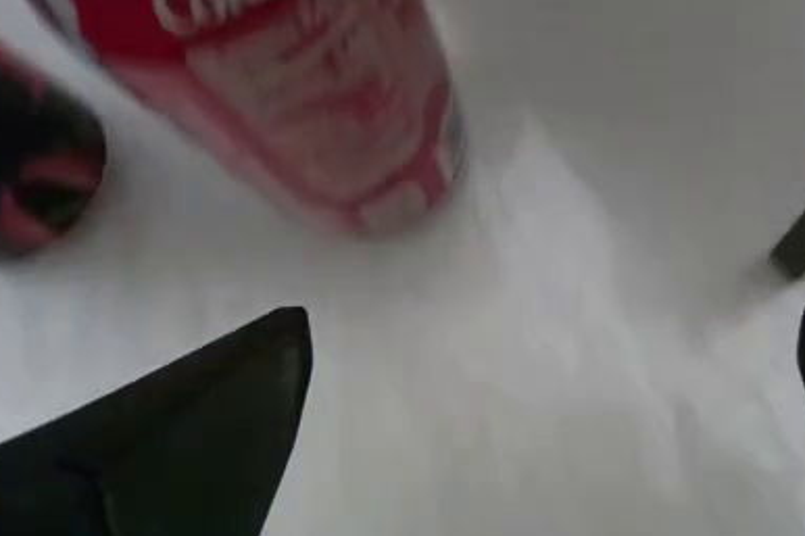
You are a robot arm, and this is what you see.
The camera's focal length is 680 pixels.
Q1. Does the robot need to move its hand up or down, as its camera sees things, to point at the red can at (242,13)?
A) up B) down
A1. A) up

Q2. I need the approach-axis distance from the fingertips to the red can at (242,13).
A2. 1.6cm

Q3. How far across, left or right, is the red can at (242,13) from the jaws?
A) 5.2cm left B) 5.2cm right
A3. A) 5.2cm left

